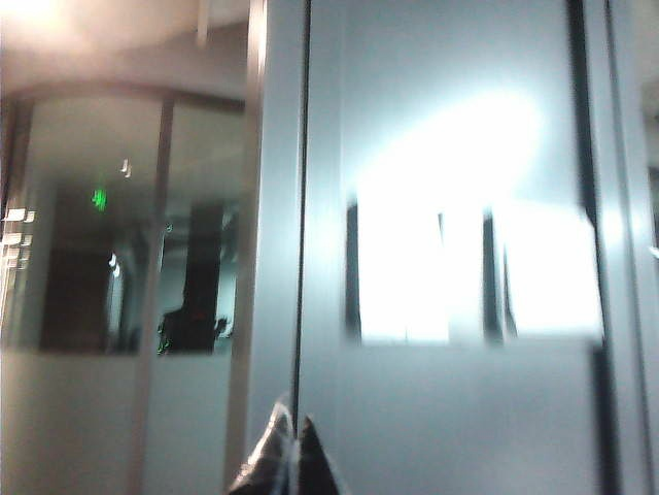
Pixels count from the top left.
Q: From this vantage point, how far off is the grey wall panel seen at (453, 414)? Tell me briefly.
A: 0.320 m.
Q: How far is point (372, 196) from me, looking through this camera? Tell me briefly.
A: I'd estimate 0.315 m.
Q: i need the depth for point (334, 254)
Tell me briefly.
A: Estimated at 0.284 m.
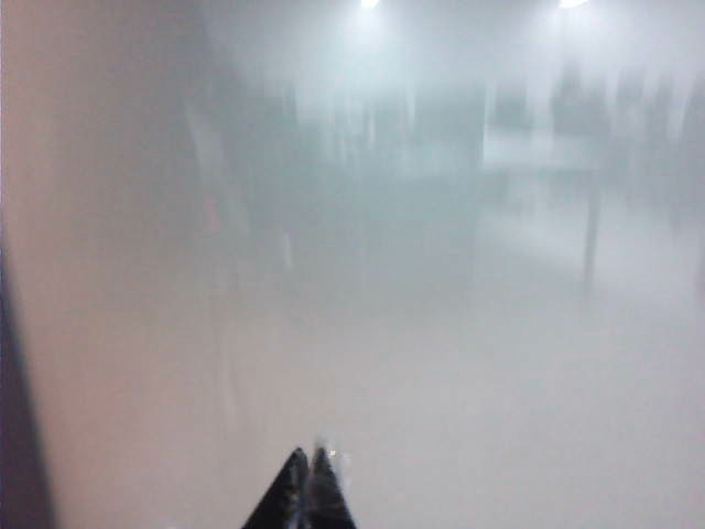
Q: From this vantage point, how far off is point (535, 416)? Tell me briefly.
A: 0.506 m.
Q: How far is point (7, 64) from me, looking through this camera? Tell me briefly.
A: I'd estimate 0.376 m.
Q: i need the depth for point (554, 256)
Tell me briefly.
A: Estimated at 0.470 m.
